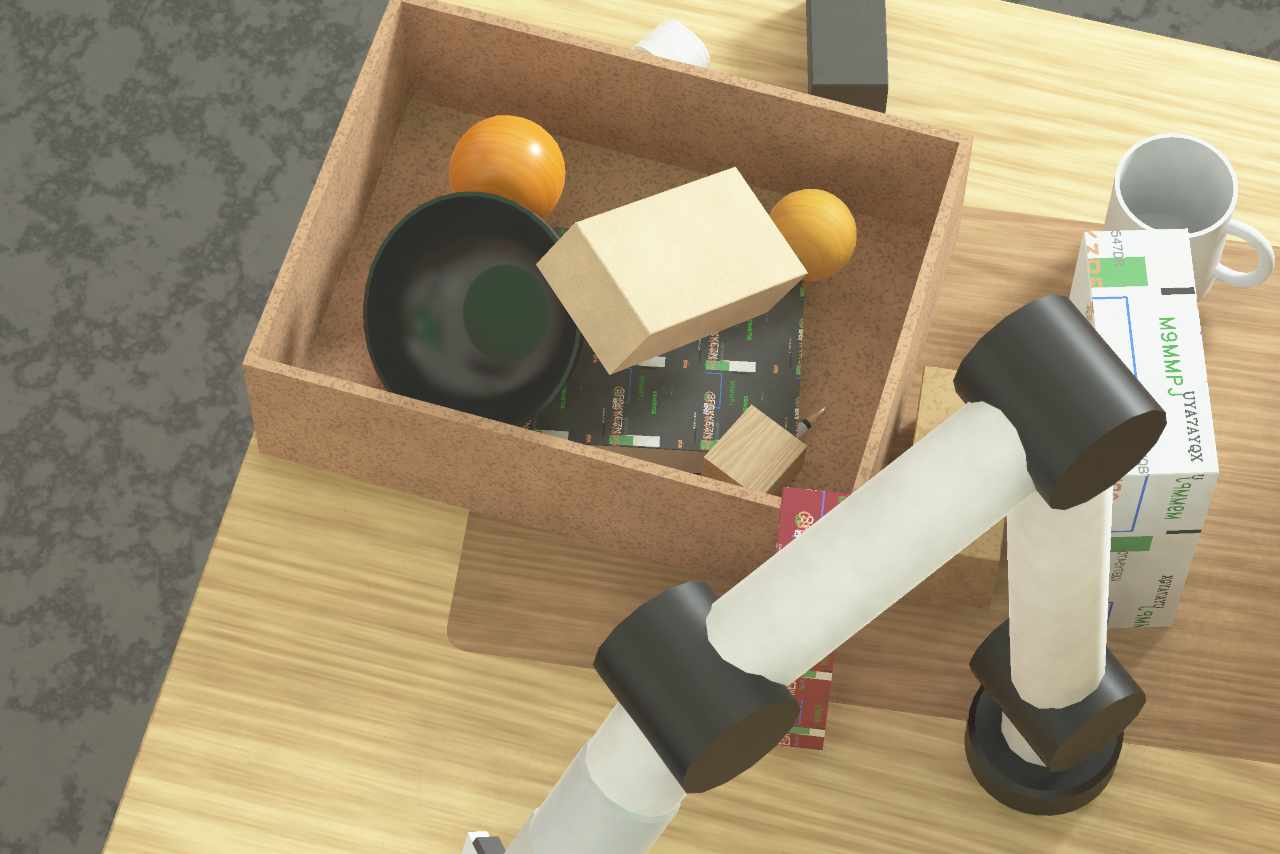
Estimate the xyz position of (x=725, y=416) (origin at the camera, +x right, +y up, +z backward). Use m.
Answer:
(0.056, 0.007, -2.347)

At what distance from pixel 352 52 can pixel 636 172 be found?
42.64 inches

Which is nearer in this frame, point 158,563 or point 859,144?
point 859,144

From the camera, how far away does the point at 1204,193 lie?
2417 millimetres

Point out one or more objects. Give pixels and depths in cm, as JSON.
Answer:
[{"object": "block", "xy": [756, 455], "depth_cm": 229.7}, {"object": "box", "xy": [671, 269], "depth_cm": 224.4}]

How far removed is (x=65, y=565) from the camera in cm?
324.3

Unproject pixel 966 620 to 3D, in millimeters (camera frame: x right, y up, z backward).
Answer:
(211, -125, -2320)

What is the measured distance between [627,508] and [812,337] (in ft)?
0.693

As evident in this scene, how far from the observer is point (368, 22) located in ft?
11.560

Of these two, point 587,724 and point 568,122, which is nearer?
point 587,724

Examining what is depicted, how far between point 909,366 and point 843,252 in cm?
9.1

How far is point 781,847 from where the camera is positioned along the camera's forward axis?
224.6cm

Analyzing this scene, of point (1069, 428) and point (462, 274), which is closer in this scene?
point (1069, 428)

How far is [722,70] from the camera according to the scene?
8.272 feet

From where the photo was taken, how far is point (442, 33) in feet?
7.945

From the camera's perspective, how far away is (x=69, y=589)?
10.602 ft

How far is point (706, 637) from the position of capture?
71.72 inches

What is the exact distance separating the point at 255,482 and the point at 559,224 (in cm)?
27.9
